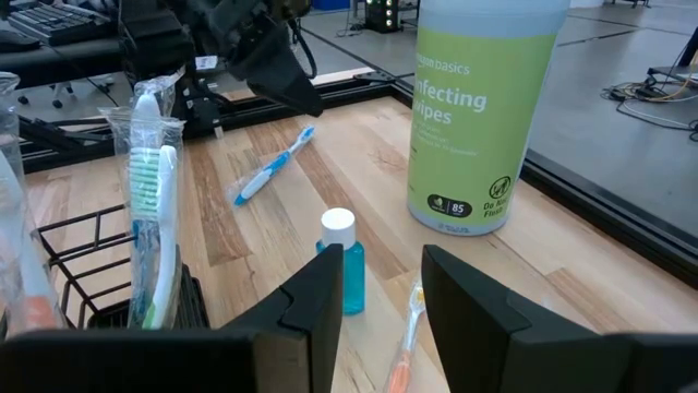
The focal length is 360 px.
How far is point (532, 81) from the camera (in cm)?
26.0
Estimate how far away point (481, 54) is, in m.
0.25
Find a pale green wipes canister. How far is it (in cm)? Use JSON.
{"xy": [485, 38], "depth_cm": 24.1}
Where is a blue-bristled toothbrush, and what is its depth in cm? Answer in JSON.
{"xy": [277, 164], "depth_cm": 45.8}
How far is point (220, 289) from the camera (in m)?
0.31
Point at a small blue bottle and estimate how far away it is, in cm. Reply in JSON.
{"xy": [338, 219], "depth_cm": 23.5}
